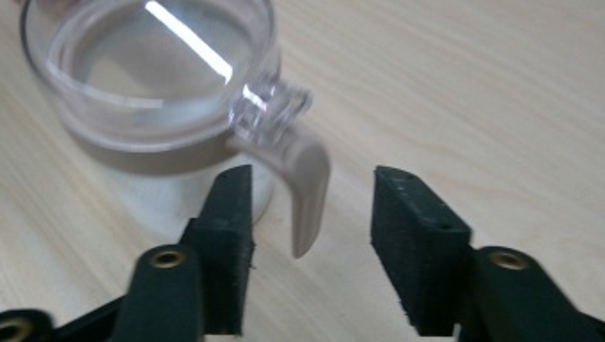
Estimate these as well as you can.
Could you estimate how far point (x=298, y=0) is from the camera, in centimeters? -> Its depth is about 29.2 cm.
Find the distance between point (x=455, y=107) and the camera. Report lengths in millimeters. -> Around 254 mm.
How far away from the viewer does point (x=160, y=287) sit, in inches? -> 2.4 in from the camera.
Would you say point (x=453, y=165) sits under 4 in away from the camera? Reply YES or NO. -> NO.
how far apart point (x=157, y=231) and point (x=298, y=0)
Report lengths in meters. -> ~0.201 m
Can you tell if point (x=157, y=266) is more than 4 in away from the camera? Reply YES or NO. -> NO.
